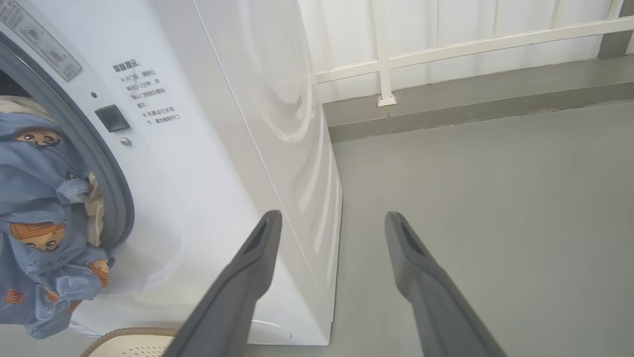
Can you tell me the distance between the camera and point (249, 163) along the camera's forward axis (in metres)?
0.254

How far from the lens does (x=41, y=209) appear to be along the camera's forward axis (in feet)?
0.907

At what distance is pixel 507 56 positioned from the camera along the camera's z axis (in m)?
1.053

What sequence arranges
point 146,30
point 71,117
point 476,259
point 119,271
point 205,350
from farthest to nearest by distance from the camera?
1. point 476,259
2. point 119,271
3. point 71,117
4. point 146,30
5. point 205,350

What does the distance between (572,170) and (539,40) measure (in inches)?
21.36

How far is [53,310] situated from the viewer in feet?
0.992

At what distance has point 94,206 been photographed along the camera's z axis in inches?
12.41

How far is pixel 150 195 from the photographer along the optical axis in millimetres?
285

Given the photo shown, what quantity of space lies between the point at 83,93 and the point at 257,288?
25.0 cm

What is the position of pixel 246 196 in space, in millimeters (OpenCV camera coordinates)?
(-66, 17, 246)

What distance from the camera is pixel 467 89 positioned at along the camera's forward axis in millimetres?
1031

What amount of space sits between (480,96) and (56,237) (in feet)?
3.836

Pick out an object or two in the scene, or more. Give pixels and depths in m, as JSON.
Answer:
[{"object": "white railing", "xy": [465, 48], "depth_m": 0.971}]

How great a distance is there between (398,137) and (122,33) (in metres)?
0.946

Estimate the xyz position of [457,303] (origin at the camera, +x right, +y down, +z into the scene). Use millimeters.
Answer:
(36, 32, 65)

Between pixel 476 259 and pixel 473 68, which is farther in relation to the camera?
pixel 473 68

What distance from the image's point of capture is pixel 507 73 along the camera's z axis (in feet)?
3.489
